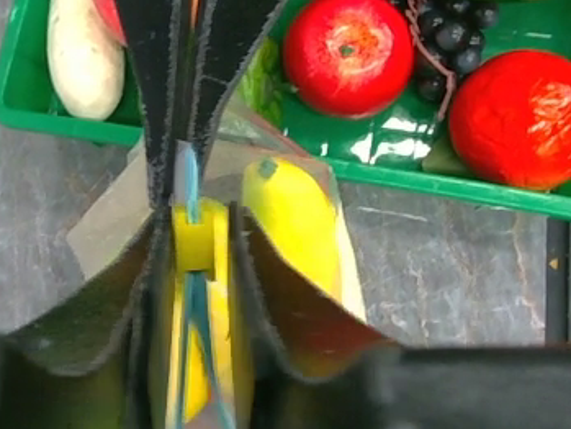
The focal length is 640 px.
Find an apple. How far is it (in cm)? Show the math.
Location: (349, 58)
Edges: (303, 100), (394, 8)
Apparent span = sqrt((394 - 303)**2 + (100 - 8)**2) = 129 px
Real span ~ 7.4 cm
Distance = focal length * real span / apparent span = 640 * 7.4 / 129 = 36.7 cm
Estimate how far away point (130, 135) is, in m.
0.386
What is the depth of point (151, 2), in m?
0.121
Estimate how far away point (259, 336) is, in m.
0.083
